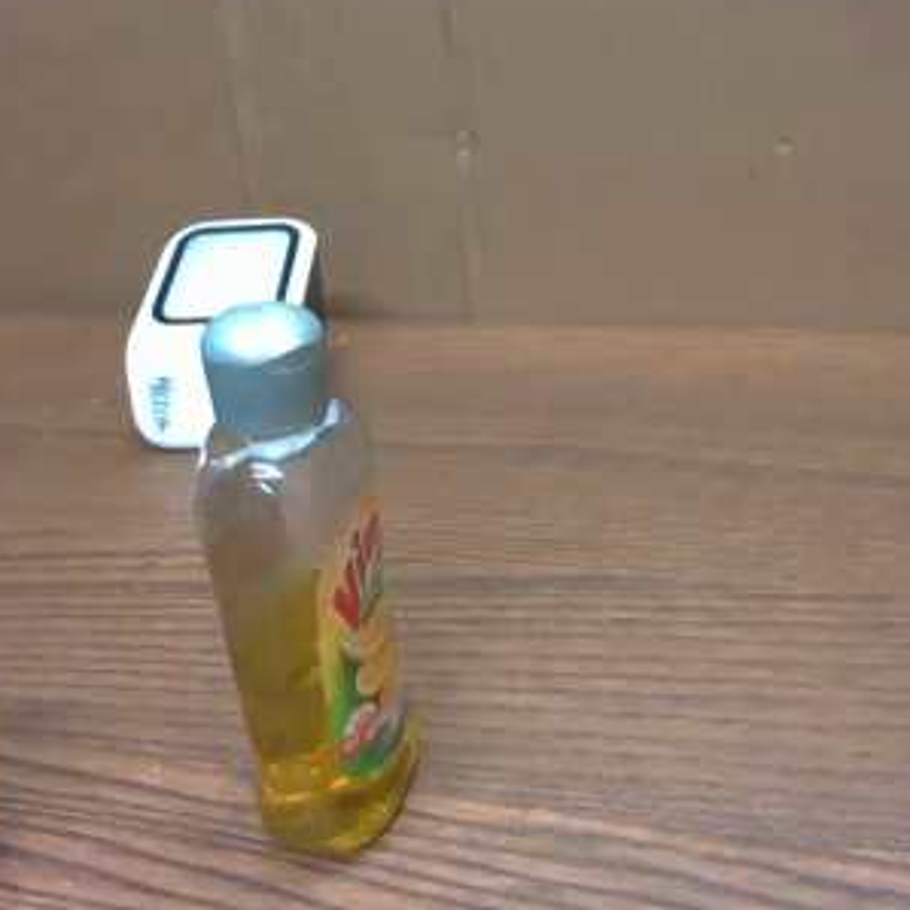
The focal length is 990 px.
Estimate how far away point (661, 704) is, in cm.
34.0
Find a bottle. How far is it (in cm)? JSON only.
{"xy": [284, 488], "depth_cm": 24.9}
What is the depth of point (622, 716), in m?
0.335
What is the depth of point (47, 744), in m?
0.340
